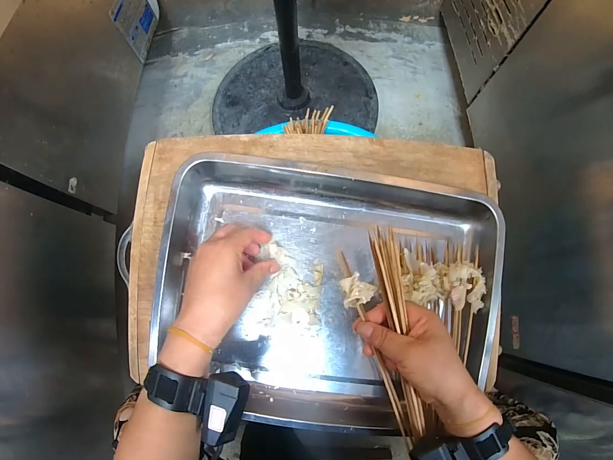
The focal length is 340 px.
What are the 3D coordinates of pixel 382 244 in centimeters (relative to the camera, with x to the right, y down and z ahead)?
(7.0, 1.3, 30.2)

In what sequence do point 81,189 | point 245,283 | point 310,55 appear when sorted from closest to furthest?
point 245,283
point 81,189
point 310,55

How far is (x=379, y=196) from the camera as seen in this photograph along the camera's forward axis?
39.4 cm

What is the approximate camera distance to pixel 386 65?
0.852 m

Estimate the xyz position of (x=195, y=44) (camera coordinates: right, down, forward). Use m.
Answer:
(-0.340, -0.549, 0.846)

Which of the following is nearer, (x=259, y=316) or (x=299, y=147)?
(x=259, y=316)

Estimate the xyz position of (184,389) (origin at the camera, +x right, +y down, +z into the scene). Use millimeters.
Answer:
(-108, 135, 252)

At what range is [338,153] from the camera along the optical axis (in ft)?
1.353

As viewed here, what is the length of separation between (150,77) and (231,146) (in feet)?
2.207

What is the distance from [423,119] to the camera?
0.821 meters

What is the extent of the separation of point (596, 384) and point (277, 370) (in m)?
0.492

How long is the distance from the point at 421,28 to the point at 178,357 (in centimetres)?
104.7

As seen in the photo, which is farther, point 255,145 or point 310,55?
point 310,55

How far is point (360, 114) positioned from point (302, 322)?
56.8 centimetres

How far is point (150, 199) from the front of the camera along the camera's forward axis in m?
0.410

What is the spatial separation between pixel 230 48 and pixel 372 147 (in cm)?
67.5

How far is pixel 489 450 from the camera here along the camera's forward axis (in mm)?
219

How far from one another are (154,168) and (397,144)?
32.7 centimetres

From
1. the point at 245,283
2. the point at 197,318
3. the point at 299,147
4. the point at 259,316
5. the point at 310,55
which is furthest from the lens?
the point at 310,55

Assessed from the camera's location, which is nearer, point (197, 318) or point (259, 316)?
point (197, 318)

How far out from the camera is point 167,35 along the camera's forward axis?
0.818 m

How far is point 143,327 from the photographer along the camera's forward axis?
384mm

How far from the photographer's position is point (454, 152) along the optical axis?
41.3cm
